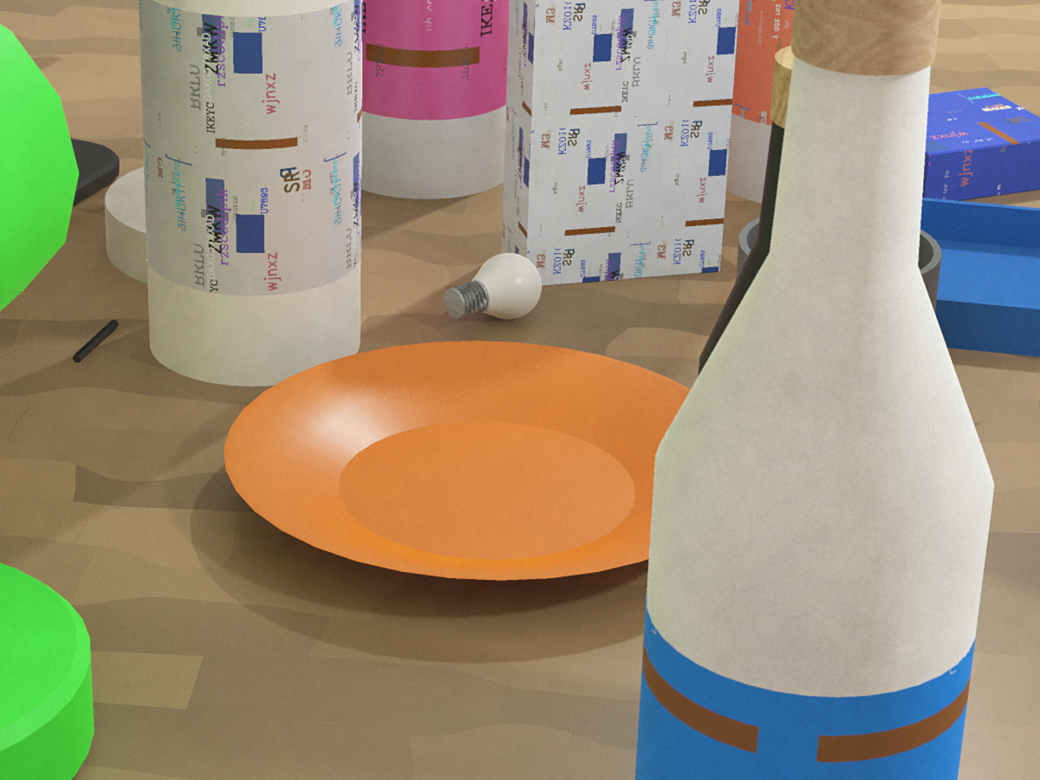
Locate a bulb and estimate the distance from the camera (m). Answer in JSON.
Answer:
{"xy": [497, 289], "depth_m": 1.088}

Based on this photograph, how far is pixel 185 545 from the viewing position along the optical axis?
0.917 m

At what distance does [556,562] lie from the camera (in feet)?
2.920

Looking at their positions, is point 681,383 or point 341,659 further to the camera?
point 681,383

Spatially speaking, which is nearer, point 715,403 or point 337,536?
point 715,403

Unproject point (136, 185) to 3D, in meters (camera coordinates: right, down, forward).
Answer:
(-0.175, -0.093, 1.170)

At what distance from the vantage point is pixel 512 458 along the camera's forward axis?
97.9 cm

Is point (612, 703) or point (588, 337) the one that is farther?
point (588, 337)

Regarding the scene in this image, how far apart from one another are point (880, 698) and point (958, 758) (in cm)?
4.4

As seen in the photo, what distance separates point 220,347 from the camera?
1.032 meters

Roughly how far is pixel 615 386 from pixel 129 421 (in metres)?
0.192

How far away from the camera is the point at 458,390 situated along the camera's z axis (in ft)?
3.337

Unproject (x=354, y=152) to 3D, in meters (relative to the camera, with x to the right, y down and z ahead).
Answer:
(-0.066, -0.095, 1.028)

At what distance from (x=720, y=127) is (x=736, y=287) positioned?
411mm

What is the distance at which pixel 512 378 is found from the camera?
1.023 meters

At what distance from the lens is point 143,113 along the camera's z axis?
1.021 metres

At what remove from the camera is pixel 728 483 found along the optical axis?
55.1 cm

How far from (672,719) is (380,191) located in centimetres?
68.3
